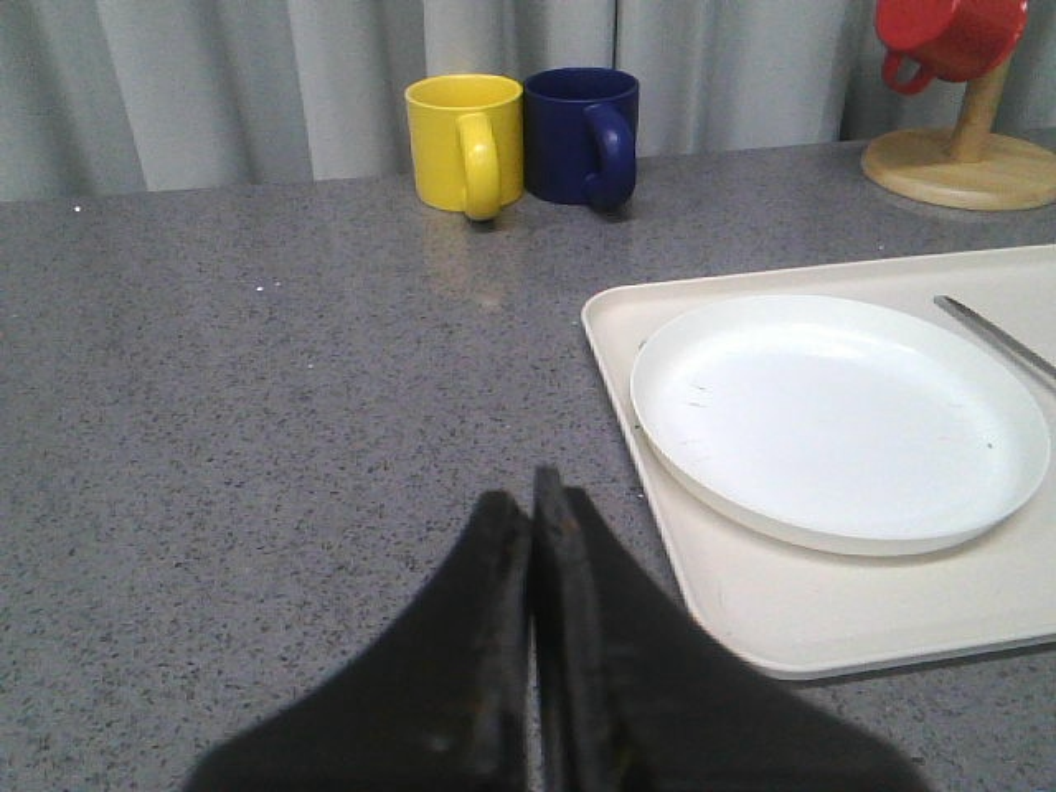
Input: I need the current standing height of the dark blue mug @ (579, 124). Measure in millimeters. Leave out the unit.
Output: 81
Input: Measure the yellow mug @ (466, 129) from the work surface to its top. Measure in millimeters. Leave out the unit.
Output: 80
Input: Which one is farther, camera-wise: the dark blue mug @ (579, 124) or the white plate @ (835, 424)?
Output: dark blue mug
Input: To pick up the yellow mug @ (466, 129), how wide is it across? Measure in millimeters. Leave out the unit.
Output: 84
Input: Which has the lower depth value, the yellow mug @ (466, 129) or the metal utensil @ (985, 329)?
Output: metal utensil
